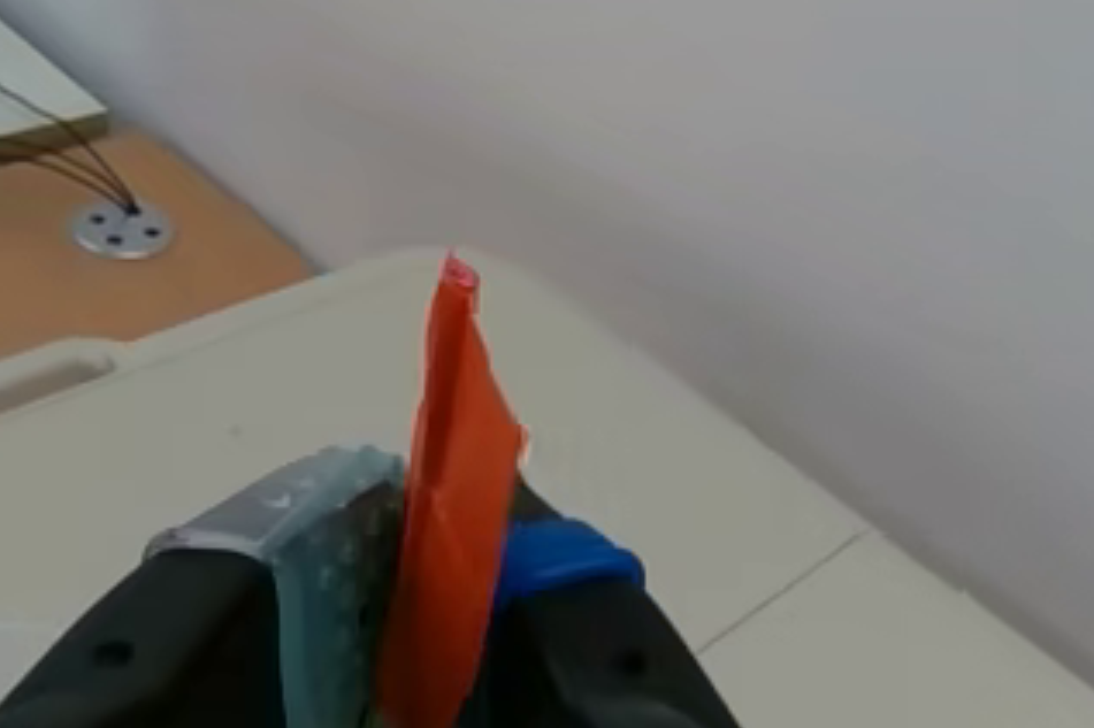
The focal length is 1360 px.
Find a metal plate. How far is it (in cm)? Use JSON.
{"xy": [119, 236], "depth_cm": 103.4}
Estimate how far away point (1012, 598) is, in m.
0.751
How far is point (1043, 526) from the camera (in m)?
0.721
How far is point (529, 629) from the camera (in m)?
0.099
